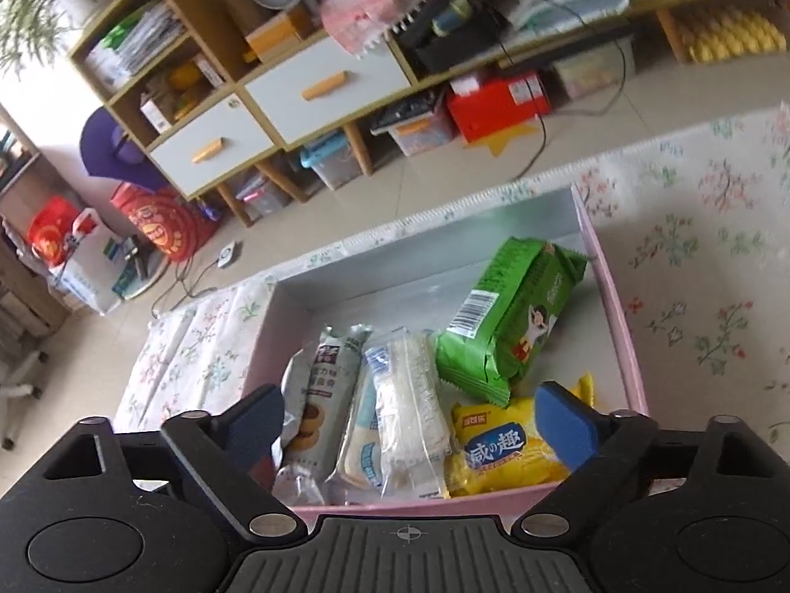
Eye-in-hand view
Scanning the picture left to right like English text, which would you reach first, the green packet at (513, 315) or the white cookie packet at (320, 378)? The white cookie packet.
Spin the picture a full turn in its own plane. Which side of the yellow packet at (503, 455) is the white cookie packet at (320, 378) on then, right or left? Left.
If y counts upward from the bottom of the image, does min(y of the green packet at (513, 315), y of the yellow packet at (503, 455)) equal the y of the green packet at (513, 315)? No.
